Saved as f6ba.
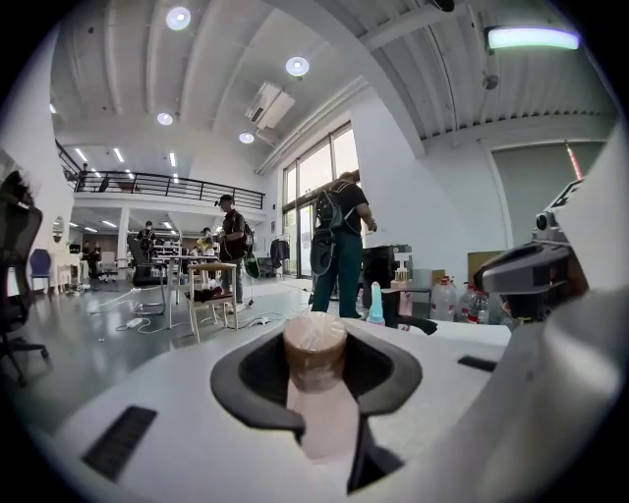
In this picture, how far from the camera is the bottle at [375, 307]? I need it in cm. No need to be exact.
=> About 20 centimeters.
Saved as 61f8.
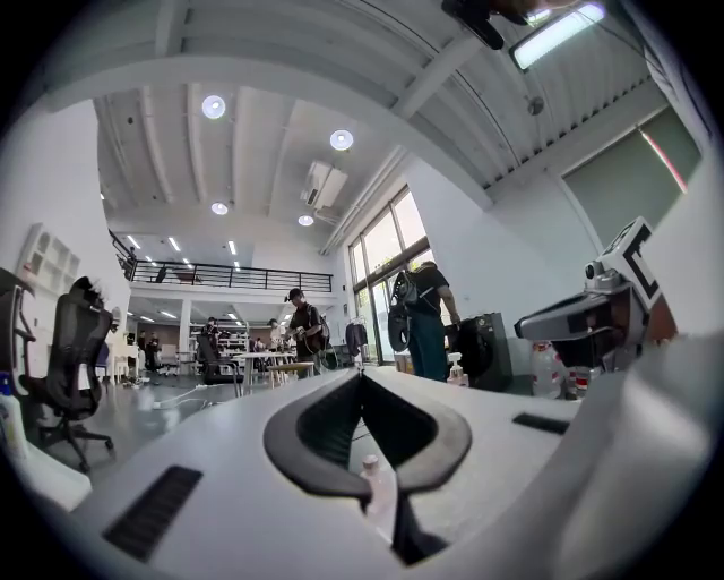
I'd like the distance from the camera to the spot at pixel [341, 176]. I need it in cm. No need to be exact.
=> 442 centimeters, roughly.
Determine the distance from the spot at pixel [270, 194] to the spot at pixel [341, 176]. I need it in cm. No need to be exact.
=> It's about 272 centimeters.
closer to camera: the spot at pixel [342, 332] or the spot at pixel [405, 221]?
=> the spot at pixel [405, 221]
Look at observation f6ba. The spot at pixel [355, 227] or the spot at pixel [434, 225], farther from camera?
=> The more distant is the spot at pixel [434, 225].
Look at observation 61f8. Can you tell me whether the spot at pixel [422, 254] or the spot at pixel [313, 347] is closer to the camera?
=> The spot at pixel [313, 347], I think.
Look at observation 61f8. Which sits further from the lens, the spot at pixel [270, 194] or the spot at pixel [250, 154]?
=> I think the spot at pixel [270, 194].
